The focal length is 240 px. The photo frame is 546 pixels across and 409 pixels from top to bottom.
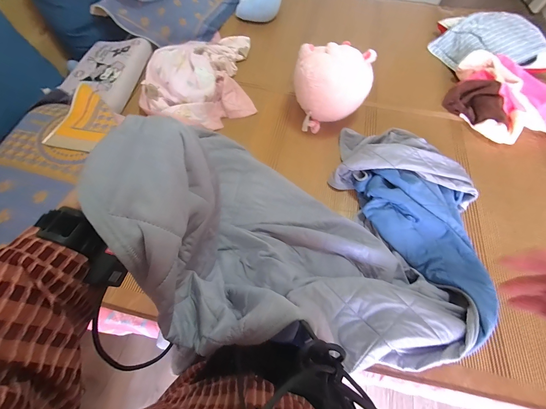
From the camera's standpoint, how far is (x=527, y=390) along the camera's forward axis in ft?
1.76

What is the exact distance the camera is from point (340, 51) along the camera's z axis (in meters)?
0.75

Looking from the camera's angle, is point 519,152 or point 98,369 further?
point 98,369

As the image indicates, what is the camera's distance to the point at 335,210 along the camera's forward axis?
737 mm

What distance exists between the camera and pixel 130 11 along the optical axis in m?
0.95

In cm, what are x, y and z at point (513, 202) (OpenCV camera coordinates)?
(77.1, -0.8, 75.9)

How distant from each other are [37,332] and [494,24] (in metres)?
1.61

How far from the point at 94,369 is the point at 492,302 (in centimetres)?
143.2

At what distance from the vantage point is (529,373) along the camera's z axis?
1.759ft

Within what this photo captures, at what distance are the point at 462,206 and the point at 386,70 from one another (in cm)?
68.7

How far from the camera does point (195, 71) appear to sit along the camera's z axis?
2.824ft

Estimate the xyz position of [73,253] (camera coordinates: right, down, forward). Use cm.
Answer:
(-19.5, 4.7, 23.0)

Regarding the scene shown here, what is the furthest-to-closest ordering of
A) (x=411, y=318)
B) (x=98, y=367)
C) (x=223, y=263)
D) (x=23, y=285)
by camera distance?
(x=98, y=367)
(x=223, y=263)
(x=411, y=318)
(x=23, y=285)

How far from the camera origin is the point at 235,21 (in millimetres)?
1155

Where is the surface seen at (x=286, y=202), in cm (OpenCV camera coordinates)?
(4.4, -0.7, 74.7)

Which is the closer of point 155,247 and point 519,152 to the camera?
point 155,247

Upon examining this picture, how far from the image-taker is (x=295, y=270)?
2.014 feet

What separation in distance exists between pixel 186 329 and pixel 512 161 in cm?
112.2

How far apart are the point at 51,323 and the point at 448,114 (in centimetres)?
121.3

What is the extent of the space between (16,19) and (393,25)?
61.43 inches

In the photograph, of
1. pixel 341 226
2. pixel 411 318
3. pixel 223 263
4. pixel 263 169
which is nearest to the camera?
pixel 411 318

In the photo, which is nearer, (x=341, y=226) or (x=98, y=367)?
(x=341, y=226)

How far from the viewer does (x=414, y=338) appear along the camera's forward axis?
472mm
